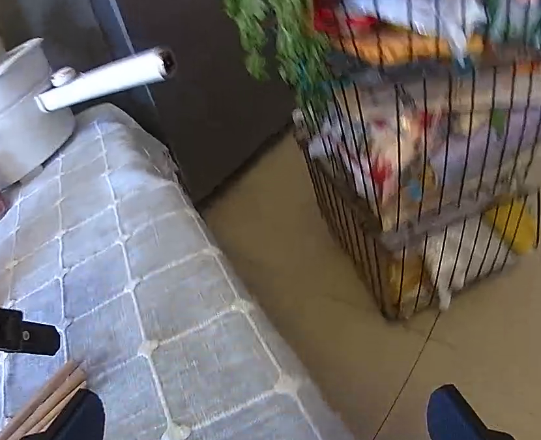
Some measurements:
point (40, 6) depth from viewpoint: 66.1cm.
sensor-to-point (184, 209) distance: 38.4cm.
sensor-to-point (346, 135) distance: 43.0cm.
